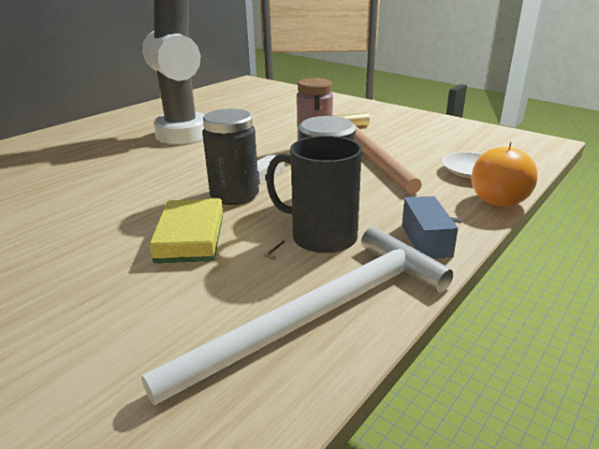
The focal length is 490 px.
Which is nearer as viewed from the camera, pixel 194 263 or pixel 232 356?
pixel 232 356

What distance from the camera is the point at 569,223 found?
1.958 meters

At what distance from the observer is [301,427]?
0.366 m

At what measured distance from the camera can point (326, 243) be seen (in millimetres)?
563

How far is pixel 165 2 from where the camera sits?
31.10 inches

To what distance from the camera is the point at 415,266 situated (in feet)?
1.669

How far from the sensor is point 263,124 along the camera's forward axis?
0.975 meters

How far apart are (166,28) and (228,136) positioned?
0.301 meters

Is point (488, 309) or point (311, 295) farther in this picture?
point (488, 309)

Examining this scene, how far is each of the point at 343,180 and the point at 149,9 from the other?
2.517 feet

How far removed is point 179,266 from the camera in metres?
0.553

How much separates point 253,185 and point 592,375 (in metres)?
1.117

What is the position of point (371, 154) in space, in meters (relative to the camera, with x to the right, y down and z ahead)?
(0.116, -0.112, 0.791)

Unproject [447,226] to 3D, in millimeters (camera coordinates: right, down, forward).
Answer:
(164, 3, 540)

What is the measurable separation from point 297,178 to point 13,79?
26.00 inches

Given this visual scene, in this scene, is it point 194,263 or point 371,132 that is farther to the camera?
point 371,132

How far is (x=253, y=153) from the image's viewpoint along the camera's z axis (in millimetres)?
657
